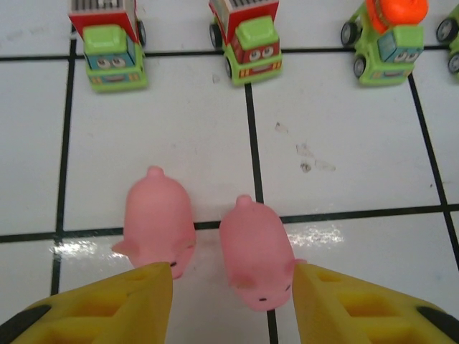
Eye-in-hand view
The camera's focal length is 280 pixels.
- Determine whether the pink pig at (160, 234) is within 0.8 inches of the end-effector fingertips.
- no
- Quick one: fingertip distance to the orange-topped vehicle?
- roughly 5.7 inches
